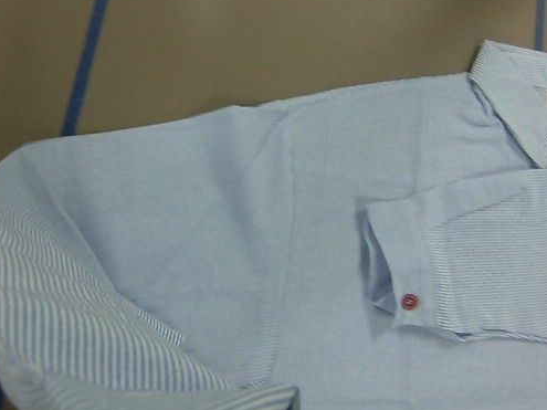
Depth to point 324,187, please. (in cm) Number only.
41.6
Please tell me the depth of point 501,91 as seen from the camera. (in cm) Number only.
46.4
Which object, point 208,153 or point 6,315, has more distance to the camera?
point 208,153
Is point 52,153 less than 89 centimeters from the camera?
yes
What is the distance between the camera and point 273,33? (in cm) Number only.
42.6
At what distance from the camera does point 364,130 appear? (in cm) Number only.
43.2
